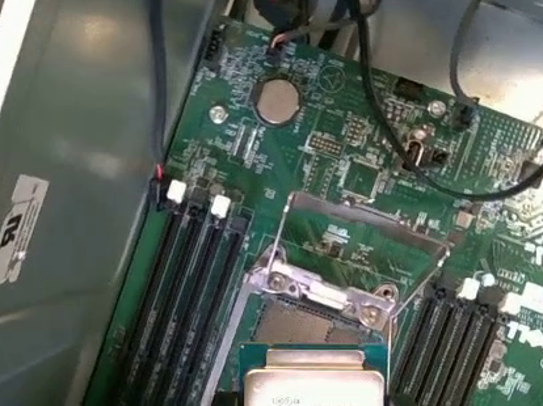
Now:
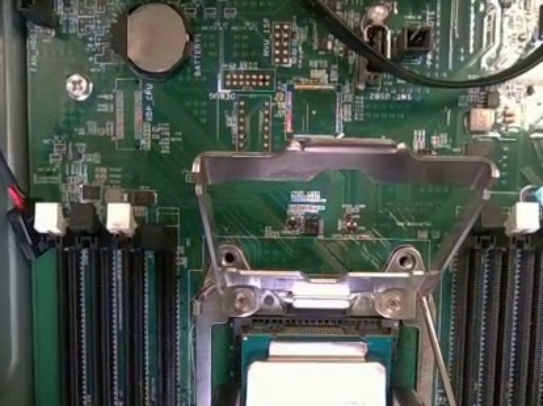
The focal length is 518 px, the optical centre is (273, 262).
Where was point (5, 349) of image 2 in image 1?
[118, 262]
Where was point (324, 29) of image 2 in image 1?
[383, 131]
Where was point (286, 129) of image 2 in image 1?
[339, 184]
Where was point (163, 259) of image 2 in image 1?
[235, 240]
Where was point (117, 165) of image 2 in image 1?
[225, 171]
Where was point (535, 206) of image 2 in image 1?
[477, 284]
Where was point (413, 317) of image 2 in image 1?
[380, 330]
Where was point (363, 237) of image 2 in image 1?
[365, 269]
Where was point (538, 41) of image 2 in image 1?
[516, 182]
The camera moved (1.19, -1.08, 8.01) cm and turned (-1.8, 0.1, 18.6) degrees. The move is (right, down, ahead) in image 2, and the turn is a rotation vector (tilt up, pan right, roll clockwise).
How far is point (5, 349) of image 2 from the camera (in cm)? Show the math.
Match in image 1: (118, 262)
Lens distortion: small
Without the rotation = (118, 262) rotated by (1.8, -0.1, -18.6) degrees = (123, 296)
Shift in x = 123 - 5 = 118 px
Pixels from centre = 123 - 273 = -150 px
Depth = (focal length * move right - pixels from centre * move ahead) / shift = (518 * 1.19 - (-150) * 8.01) / 118 = (616.42 - (-1201.5)) / 118 = 1817.92 / 118 = 15.4 cm
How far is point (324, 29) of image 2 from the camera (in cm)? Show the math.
Match in image 1: (383, 131)
Lens distortion: small
Without the rotation = (383, 131) rotated by (1.8, -0.1, -18.6) degrees = (333, 85)
Shift in y = 85 - 29 = 56 px
Pixels from centre = 85 - 262 = -177 px
Depth = (focal length * move down - pixels from centre * move ahead) / shift = (518 * (-1.08) - (-177) * 8.01) / 56 = (-559.44 - (-1417.77)) / 56 = 858.33 / 56 = 15.3 cm
